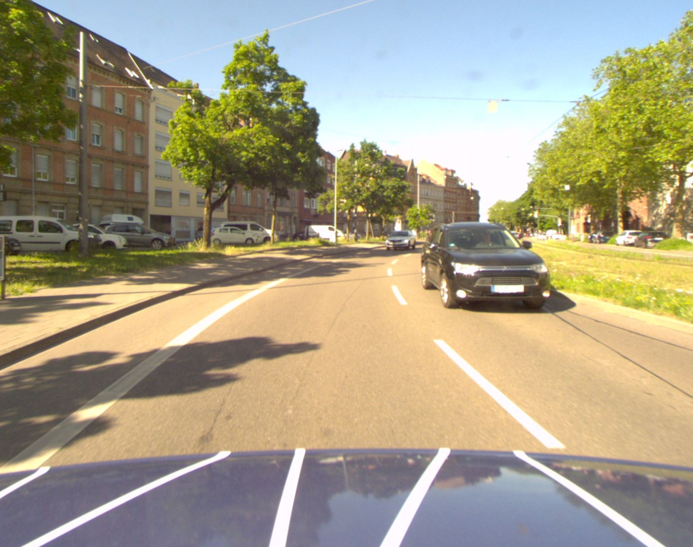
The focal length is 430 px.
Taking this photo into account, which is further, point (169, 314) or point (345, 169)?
point (345, 169)

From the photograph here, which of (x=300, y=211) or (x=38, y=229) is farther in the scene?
(x=300, y=211)

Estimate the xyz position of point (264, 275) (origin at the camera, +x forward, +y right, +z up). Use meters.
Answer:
(16.46, -3.33, -0.08)

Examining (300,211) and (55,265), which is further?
(300,211)

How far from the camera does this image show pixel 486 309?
905cm

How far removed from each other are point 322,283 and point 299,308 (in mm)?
4047

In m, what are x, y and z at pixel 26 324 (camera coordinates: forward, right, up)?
(6.51, -5.26, -0.85)

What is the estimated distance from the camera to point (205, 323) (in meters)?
7.63

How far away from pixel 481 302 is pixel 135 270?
10.6 meters

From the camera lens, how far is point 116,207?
115ft

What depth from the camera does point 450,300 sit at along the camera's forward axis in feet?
28.7

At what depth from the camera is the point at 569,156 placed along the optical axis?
48857 millimetres

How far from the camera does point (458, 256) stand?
29.9 ft

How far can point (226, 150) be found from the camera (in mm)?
19959

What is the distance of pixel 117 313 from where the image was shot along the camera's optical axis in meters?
7.68

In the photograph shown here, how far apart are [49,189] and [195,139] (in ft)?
60.4

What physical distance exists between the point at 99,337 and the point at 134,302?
2305 millimetres

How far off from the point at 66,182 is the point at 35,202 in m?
3.10

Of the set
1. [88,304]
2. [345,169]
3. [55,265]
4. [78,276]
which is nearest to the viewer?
[88,304]

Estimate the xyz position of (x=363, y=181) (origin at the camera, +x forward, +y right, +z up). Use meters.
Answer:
(43.86, 1.46, 9.60)

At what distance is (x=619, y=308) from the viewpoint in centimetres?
864

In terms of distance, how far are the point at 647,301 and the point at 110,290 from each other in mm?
11365

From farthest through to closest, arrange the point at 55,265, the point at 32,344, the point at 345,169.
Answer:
1. the point at 345,169
2. the point at 55,265
3. the point at 32,344
